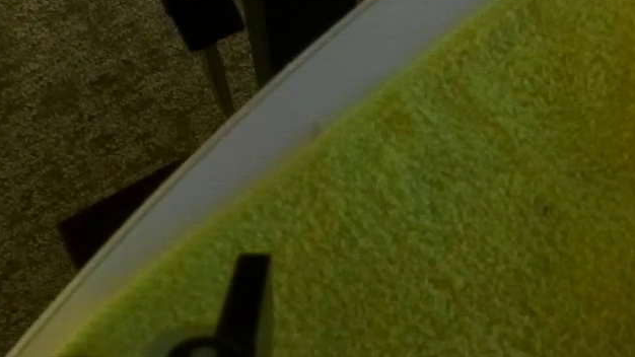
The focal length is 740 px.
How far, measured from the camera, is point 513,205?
19.1cm

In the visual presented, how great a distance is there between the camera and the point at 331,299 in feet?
0.61

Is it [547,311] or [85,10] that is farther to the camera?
[85,10]

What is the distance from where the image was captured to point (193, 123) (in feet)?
3.17

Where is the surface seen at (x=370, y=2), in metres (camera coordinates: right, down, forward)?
(0.015, -0.049, 0.205)

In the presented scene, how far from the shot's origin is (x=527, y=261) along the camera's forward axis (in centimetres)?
18.8

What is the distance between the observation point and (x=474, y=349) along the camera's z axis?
183 mm

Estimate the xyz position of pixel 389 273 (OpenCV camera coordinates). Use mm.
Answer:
(18, 24, 187)

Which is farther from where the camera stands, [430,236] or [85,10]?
[85,10]

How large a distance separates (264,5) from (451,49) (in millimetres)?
321

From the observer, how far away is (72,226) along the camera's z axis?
2.938ft

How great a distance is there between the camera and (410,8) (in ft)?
0.67

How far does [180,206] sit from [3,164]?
84.8 cm

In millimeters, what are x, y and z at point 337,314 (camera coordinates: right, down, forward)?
(5, 34, 184)

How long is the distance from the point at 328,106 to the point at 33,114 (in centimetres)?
86.1

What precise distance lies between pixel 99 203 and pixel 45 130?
0.14 metres

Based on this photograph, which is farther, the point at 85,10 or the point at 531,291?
the point at 85,10

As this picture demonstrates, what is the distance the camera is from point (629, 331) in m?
0.18

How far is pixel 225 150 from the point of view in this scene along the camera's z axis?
0.20 m

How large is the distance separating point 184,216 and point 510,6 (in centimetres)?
10.5
